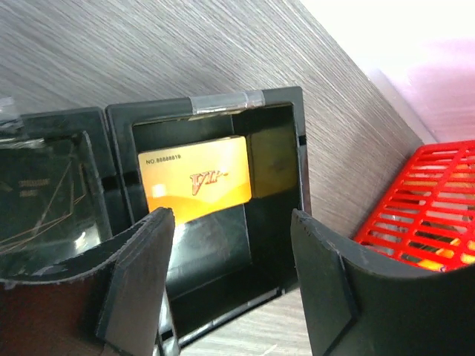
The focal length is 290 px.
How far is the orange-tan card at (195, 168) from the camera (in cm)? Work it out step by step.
Physical size ≈ 5.6 cm
Opposite edges: (191, 144), (203, 215)
Size in the image = √((203 - 191)² + (215 - 144)²) = 72 px
Distance from the camera = focal length × physical size / size in the image = 290 × 5.6 / 72 = 22.6 cm
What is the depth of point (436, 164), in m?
0.356
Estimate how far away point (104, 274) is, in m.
0.070
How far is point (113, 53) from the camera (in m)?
0.199
